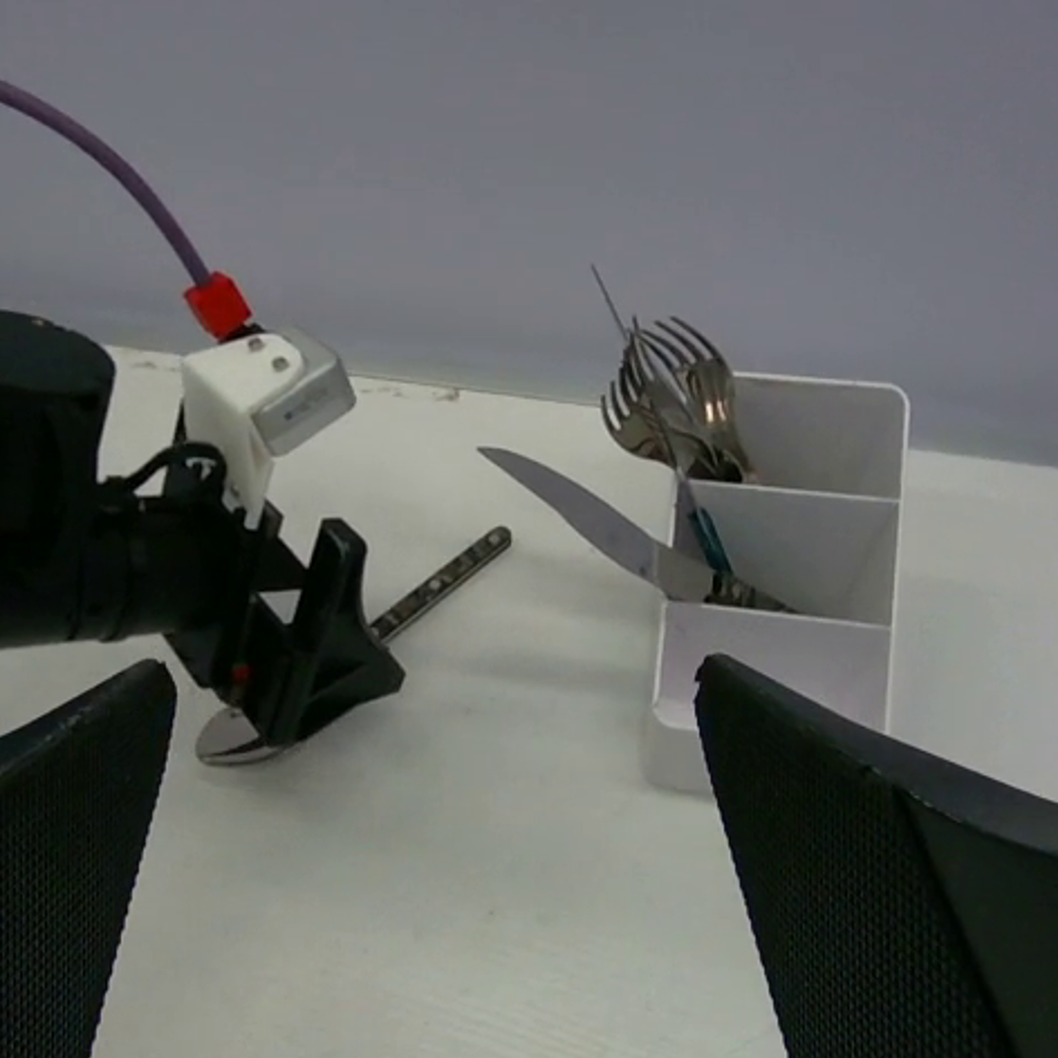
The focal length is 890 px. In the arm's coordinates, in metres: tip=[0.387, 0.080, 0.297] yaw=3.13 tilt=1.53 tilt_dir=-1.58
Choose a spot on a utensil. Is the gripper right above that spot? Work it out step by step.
Utensil: pixel (229, 740)
Spot straight below the gripper: (516, 1000)
Gap right in the picture ≈ -0.136 m
Gap up in the picture ≈ 0.117 m
Picture right, in the arm's axes = (cos(yaw), sin(yaw)) = (cos(3.13), sin(3.13)) = (-1.000, 0.012)
Picture up, in the arm's axes = (-sin(yaw), cos(yaw)) = (-0.012, -1.000)
Move = gap right × picture right + gap up × picture up = -0.136 × (-1.000, 0.012) + 0.117 × (-0.012, -1.000) = (0.135, -0.119) m
Goal = tip + move = (0.387, 0.080) + (0.135, -0.119) = (0.522, -0.039) m
Length of the move = √(0.135² + (-0.119)²) = 0.180 m
Lined up (within 0.02 m)? 0.180 ≥ 0.02, so no
